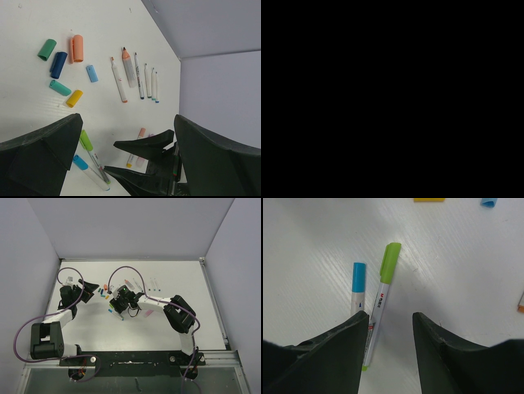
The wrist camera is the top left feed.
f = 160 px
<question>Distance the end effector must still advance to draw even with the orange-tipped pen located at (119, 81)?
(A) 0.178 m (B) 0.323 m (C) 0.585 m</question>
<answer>A</answer>
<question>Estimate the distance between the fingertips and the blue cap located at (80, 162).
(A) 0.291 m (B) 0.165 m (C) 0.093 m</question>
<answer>B</answer>
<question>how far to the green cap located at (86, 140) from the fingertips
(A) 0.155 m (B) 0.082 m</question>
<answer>A</answer>
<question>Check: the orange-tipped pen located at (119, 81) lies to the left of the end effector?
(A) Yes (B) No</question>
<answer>A</answer>
